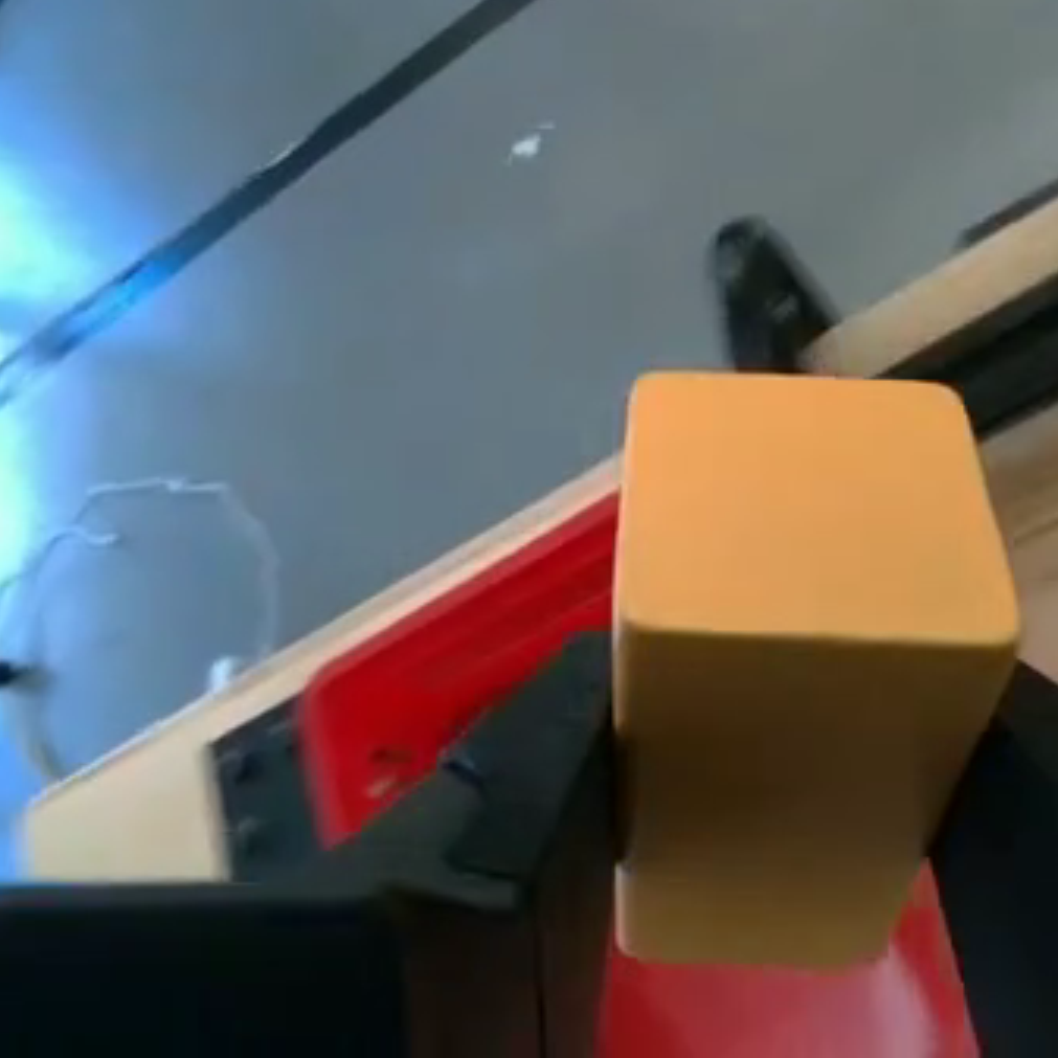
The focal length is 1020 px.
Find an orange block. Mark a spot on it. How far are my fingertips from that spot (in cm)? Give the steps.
Where the fingertips would meet: at (763, 680), depth ~ 11.0 cm
Orange block: at (811, 572), depth ~ 7.8 cm
Forward = object depth - fingertip depth = 7.8 - 11.0 = -3.2 cm
Right of the fingertips ~ 0.1 cm
Down from the fingertips ~ -1.4 cm
Distance = sqrt(forward**2 + right**2 + down**2) = sqrt((-3.2)**2 + 0.1**2 + (-1.4)**2) = 3.5 cm
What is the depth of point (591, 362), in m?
1.350
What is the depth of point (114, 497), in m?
1.678
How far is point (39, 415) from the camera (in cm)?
184.9
